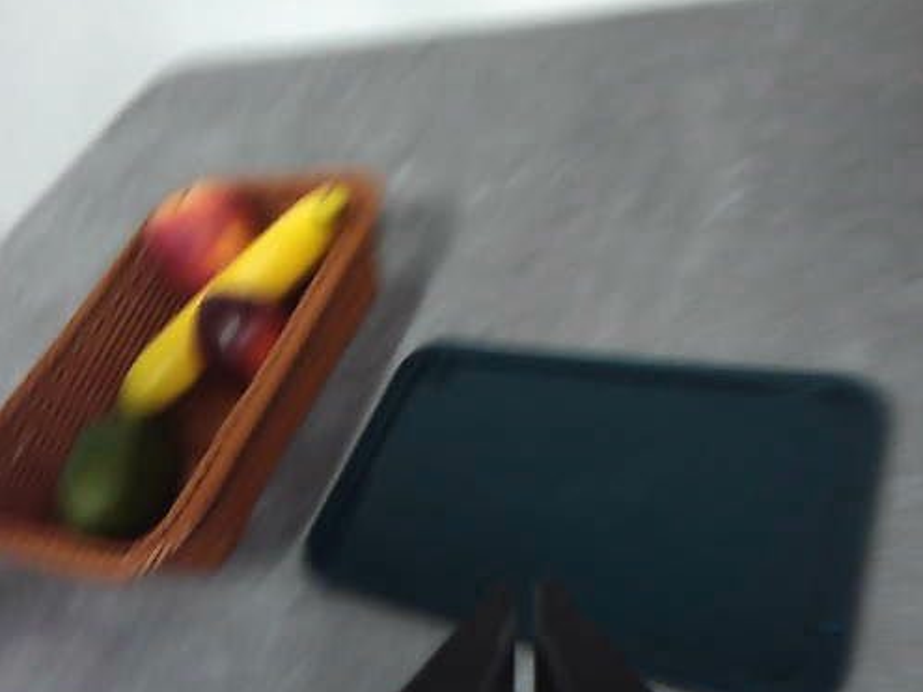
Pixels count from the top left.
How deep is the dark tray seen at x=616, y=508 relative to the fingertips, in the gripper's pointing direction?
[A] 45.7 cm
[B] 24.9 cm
B
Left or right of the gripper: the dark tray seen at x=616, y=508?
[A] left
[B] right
B
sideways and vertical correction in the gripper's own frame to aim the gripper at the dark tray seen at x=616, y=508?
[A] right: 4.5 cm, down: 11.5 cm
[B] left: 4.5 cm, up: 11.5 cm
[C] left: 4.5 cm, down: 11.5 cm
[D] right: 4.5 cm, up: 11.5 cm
A
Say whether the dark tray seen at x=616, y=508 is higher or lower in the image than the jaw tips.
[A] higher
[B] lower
A
